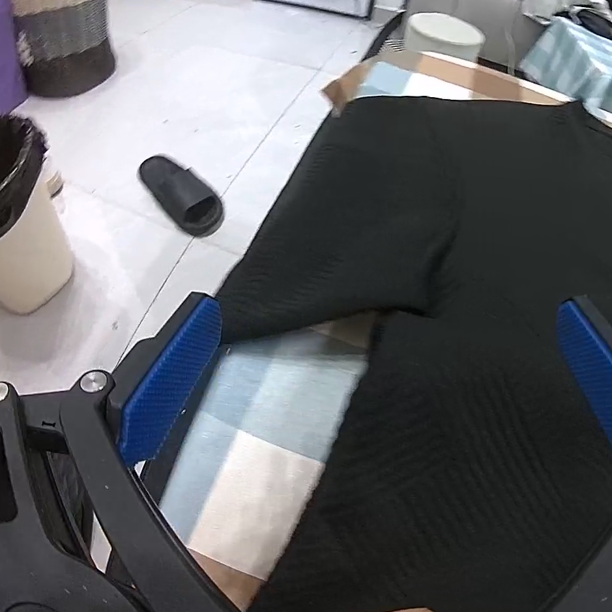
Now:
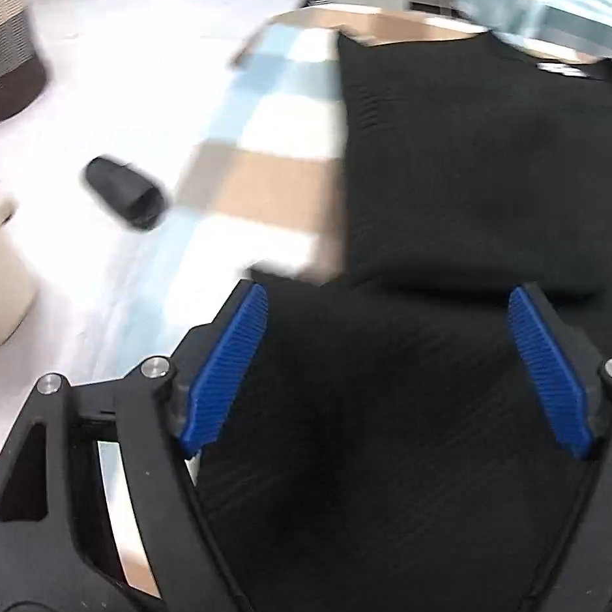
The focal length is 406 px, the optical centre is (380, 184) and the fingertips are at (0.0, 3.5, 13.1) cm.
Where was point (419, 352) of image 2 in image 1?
[463, 377]
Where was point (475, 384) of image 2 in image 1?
[517, 410]
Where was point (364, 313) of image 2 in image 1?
[412, 340]
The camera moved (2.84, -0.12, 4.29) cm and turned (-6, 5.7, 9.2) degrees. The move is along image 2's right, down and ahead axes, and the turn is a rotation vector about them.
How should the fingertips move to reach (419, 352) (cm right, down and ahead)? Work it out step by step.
In image 1: (463, 377)
Lens distortion: too large to triangulate
Depth by eye ≈ 17.2 cm
Right of the camera ≈ 1.8 cm
Down from the camera ≈ 7.6 cm
From the fingertips = (right, down, depth) - fingertips = (1.8, 7.6, 17.2) - (0.0, 3.5, 13.1) = (1.8, 4.1, 4.1) cm
Would closing now pinch that exact spot? no
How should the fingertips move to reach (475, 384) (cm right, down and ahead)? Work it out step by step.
In image 1: (517, 410)
Lens distortion: too large to triangulate
Depth by eye ≈ 17.2 cm
Right of the camera ≈ 4.5 cm
Down from the camera ≈ 9.5 cm
From the fingertips = (right, down, depth) - fingertips = (4.5, 9.5, 17.2) - (0.0, 3.5, 13.1) = (4.5, 6.0, 4.1) cm
Would closing now pinch that exact spot? no
